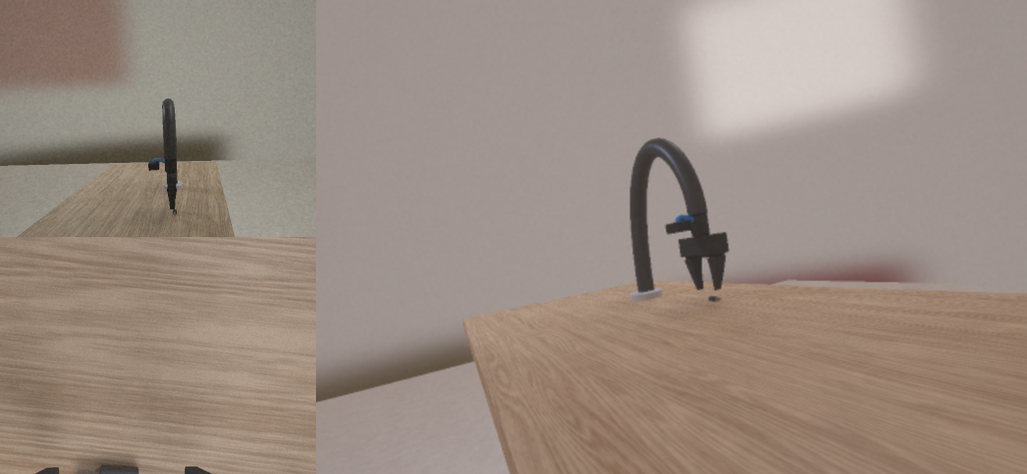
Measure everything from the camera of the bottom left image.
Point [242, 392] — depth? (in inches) 6.7 in
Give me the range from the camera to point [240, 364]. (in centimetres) 16.9 cm
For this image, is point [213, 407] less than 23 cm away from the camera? Yes
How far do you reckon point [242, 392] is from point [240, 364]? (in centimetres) 1.5 cm
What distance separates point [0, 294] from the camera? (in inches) 6.1 in
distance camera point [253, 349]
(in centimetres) 17.0 cm
